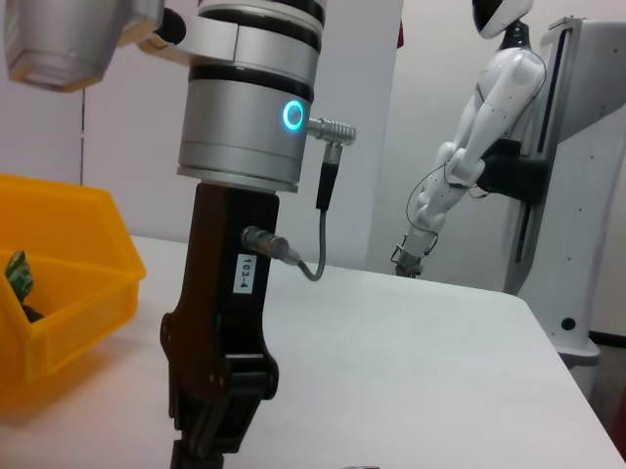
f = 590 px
**does the camera sit more than 600 millimetres from the surface at <374, 131>
Format: JSON**
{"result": true}

**Is the surface at <420, 334> more than 450 millimetres from where the picture was taken? Format: JSON**
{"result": true}

**How far is it from the surface at <19, 261> over to the surface at <434, 221> in millimetres? Roughly is fine. Format: JSON**
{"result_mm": 1585}

**Check if the surface at <194, 355> is closer to camera than the surface at <142, 237>. Format: JSON**
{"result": true}

**Which is farther out, the surface at <19, 261> or the surface at <462, 330>? Format: JSON**
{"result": "surface at <462, 330>"}

